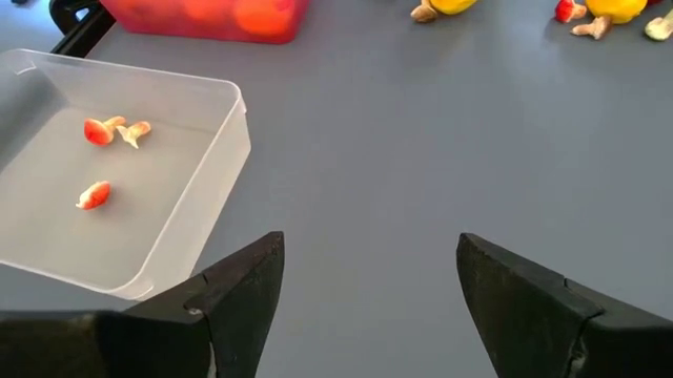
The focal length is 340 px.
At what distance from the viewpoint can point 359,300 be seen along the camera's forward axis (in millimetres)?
256

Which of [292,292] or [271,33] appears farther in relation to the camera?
[271,33]

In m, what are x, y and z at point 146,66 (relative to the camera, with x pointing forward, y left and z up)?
(0.408, 0.233, 0.152)

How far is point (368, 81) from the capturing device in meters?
0.378

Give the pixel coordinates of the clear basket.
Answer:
[216,158]

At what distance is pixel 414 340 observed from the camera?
0.240 m

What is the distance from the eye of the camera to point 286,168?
1.056ft

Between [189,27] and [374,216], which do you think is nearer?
[374,216]

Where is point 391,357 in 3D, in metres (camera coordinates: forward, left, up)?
(0.235, -0.036, -0.115)

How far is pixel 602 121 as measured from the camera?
33.6 cm

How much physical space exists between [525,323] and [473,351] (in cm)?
19.3

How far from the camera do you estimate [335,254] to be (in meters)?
0.276

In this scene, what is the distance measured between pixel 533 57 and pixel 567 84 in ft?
0.168

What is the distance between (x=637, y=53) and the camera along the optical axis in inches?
15.19

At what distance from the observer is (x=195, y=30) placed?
0.420m

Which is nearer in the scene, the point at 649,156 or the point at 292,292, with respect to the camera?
the point at 292,292

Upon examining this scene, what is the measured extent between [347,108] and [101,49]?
1.088ft

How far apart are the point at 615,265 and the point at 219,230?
319 millimetres
